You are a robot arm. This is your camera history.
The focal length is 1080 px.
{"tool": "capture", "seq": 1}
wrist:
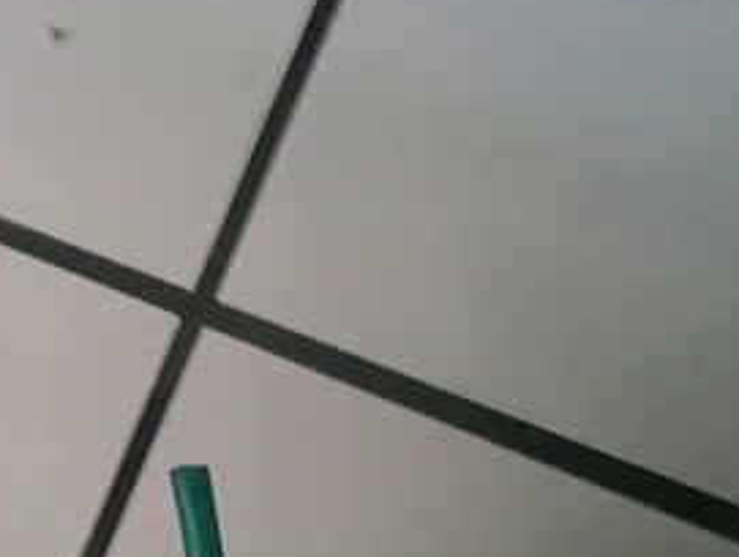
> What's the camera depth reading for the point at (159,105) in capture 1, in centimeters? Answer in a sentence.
Seen from the camera, the point at (159,105) in capture 1 lies at a depth of 15.9 cm.
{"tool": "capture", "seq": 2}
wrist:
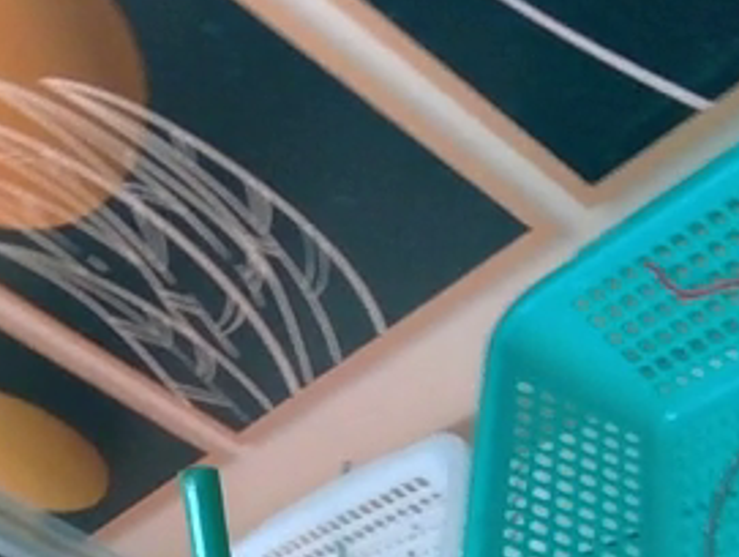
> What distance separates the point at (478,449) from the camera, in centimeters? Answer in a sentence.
The z-distance from the camera to the point at (478,449) is 55.7 cm.
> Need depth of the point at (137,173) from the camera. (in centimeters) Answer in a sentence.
Along the camera's viewing axis, the point at (137,173) is 65.4 cm out.
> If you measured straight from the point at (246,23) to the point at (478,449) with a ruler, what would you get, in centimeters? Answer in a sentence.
Going straight from the point at (246,23) to the point at (478,449) covers 25.0 cm.
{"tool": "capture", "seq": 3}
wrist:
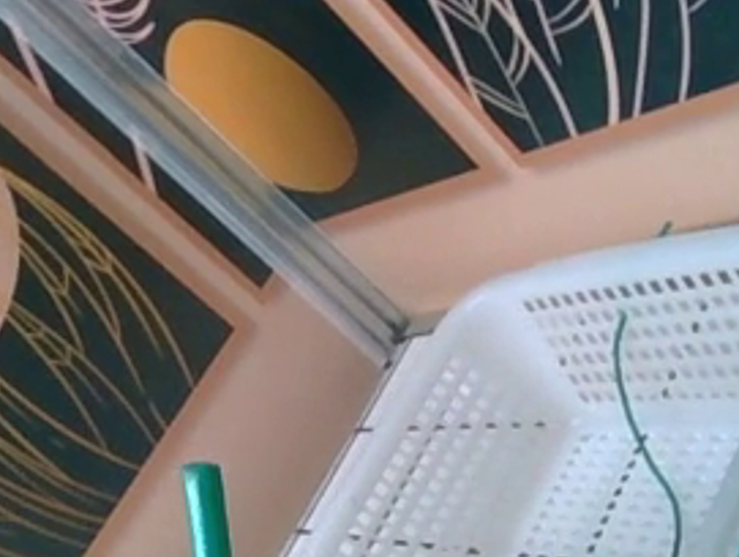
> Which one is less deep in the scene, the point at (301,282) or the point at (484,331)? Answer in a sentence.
Weighing the point at (301,282) against the point at (484,331) for camera distance, the nearer is the point at (484,331).
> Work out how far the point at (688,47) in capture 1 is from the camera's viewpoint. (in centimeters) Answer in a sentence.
From where the picture was taken, the point at (688,47) in capture 1 is about 13.8 cm away.
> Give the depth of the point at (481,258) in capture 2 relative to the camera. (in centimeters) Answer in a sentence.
The picture puts the point at (481,258) in capture 2 at a depth of 65.8 cm.
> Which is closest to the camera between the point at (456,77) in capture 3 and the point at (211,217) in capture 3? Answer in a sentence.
Looking at the point at (456,77) in capture 3 and the point at (211,217) in capture 3, what sits nearer the lens is the point at (456,77) in capture 3.
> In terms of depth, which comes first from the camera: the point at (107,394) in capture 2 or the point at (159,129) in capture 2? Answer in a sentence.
Looking at the point at (107,394) in capture 2 and the point at (159,129) in capture 2, the camera sits closer to the point at (159,129) in capture 2.
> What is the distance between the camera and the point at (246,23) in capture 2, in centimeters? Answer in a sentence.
From where the picture was taken, the point at (246,23) in capture 2 is about 57.3 cm away.
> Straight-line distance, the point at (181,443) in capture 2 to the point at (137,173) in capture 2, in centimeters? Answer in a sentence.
The segment joining the point at (181,443) in capture 2 and the point at (137,173) in capture 2 has a length of 27.4 cm.
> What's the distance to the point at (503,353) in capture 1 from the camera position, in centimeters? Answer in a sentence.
From where the picture was taken, the point at (503,353) in capture 1 is about 13.4 cm away.
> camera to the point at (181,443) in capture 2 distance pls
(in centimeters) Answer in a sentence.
The range from the camera to the point at (181,443) in capture 2 is 84.6 cm.
